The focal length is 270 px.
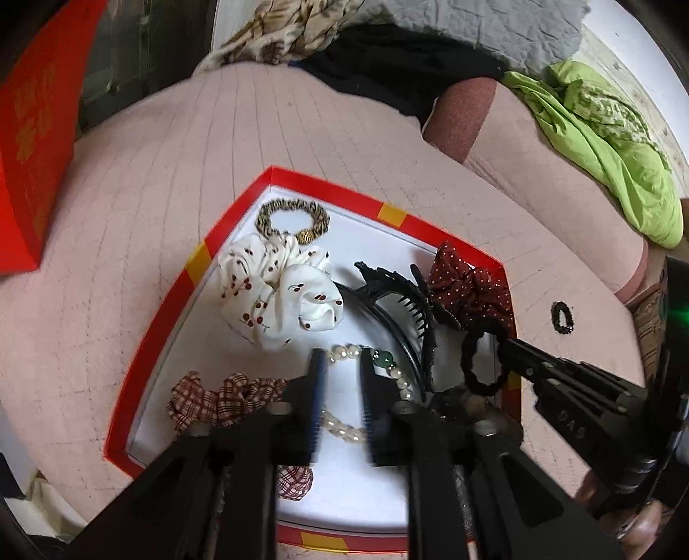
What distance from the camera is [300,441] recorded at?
66 mm

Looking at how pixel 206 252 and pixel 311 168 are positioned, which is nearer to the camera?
pixel 206 252

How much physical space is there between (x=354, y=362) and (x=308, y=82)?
0.56 metres

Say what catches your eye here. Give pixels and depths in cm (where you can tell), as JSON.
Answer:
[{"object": "green cloth", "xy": [603, 129]}, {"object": "white scrunchie", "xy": [276, 293], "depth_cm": 13.9}, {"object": "pearl bracelet", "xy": [345, 427]}, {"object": "red box", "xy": [169, 316], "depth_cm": 13.9}, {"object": "plaid scrunchie", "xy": [215, 396], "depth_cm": 11.2}, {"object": "leopard tie", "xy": [293, 216]}]

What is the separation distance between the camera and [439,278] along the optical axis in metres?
0.21

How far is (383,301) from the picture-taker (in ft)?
0.68

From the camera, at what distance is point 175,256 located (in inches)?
7.10

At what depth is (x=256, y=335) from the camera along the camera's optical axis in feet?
0.45

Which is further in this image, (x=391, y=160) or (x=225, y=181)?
(x=391, y=160)

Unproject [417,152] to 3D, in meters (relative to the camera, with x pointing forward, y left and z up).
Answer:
(0.408, -0.132, 0.240)

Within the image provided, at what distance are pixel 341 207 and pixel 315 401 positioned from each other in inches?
7.97

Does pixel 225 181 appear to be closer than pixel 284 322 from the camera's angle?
No

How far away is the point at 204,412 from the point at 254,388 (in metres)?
0.03

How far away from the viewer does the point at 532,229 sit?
40.8cm

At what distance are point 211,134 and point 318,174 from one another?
167 millimetres

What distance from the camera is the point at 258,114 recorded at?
33.6 centimetres

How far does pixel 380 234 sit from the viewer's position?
0.25m

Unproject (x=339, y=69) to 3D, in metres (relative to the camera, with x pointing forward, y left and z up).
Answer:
(0.448, 0.007, 0.497)
